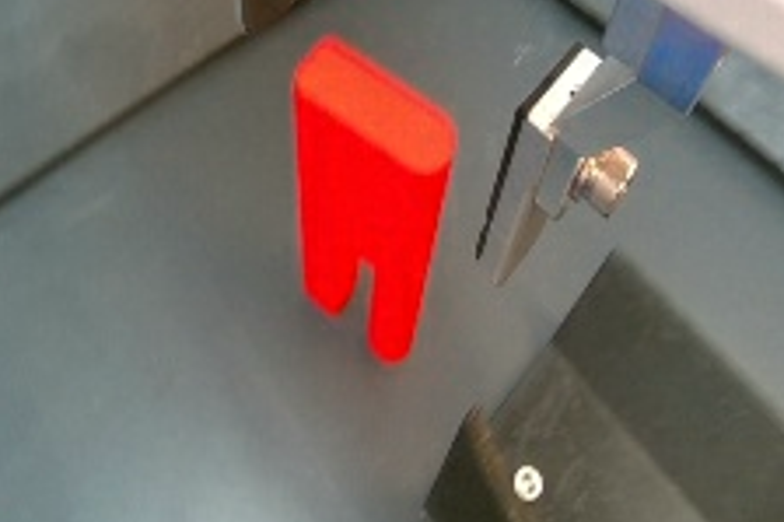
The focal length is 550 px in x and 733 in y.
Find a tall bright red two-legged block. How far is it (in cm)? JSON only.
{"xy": [376, 155], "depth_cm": 16.3}
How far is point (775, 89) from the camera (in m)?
0.278
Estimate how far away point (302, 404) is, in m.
0.231
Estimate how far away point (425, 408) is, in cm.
23.0
